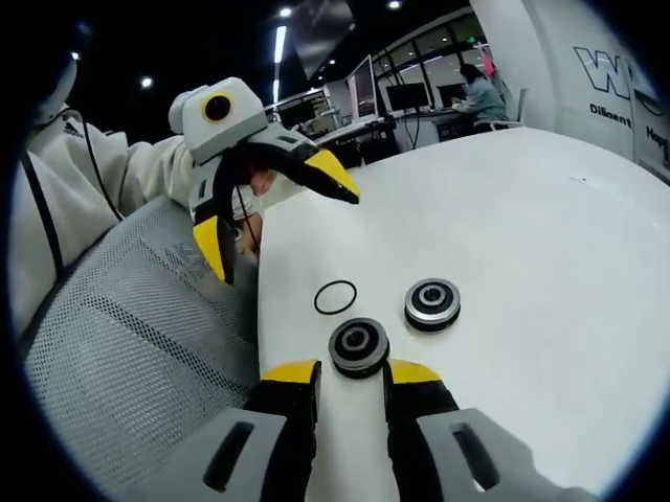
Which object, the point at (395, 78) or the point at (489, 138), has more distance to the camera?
point at (395, 78)
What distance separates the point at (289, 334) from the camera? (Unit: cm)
19.2
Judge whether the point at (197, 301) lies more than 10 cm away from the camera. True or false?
True
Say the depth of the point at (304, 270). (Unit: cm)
26.9
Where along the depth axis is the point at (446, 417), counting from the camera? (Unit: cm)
4.7
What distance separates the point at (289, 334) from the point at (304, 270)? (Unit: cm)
9.4
